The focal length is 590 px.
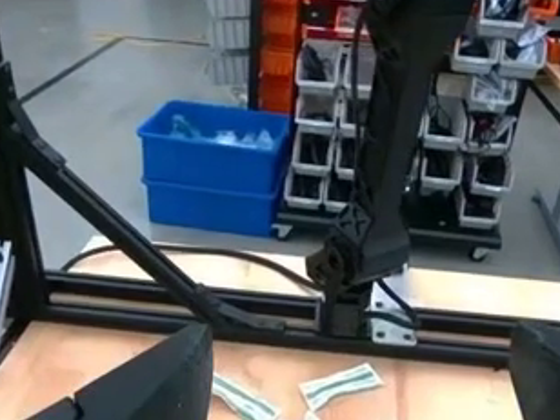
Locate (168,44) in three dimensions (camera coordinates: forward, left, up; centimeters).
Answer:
(489.1, 90.4, 133.8)

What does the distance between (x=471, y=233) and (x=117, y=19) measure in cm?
403.6

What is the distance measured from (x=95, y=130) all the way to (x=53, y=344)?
9.270 feet

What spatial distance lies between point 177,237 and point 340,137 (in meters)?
0.780

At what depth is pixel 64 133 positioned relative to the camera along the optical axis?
3.233m

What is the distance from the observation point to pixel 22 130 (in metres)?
0.572

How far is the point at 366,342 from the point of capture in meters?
0.652

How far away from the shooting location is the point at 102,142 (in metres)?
3.142

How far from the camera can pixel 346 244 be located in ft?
1.917

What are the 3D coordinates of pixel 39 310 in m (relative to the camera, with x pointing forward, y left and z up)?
(0.678, 0.277, -0.116)

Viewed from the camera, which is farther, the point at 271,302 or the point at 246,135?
the point at 246,135

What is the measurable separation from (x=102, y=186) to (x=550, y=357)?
2.765m

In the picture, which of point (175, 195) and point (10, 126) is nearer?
point (10, 126)

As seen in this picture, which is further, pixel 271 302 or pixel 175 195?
pixel 175 195

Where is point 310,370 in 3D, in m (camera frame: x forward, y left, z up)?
(0.635, -0.033, -0.176)

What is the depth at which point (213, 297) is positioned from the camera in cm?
66.4

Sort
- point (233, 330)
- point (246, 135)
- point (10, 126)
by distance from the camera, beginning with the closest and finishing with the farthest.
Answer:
point (10, 126) < point (233, 330) < point (246, 135)

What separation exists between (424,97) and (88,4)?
568.2cm

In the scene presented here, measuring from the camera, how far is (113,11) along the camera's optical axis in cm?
546.0

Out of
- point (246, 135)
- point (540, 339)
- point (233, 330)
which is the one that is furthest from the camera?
point (246, 135)

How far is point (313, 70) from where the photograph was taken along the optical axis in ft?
7.739

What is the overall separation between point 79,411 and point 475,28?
2259mm

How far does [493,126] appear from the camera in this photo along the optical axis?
224.4 cm
